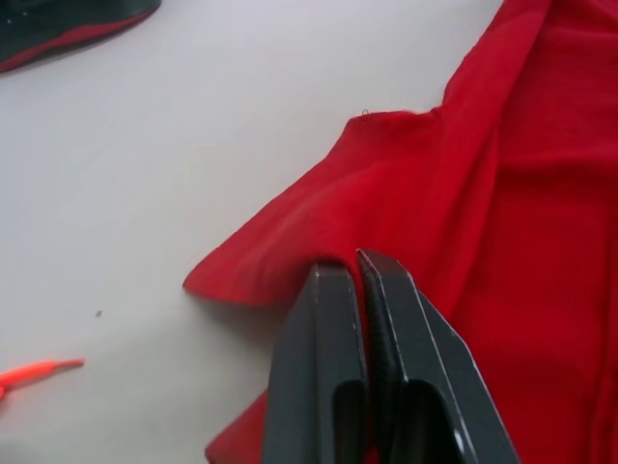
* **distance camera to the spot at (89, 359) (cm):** 15.1
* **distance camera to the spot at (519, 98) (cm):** 19.1
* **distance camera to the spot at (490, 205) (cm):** 14.6
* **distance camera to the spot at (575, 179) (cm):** 14.7
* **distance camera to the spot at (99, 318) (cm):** 16.5
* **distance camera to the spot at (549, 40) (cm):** 21.8
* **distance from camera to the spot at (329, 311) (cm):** 6.6
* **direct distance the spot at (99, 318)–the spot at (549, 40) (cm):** 28.1
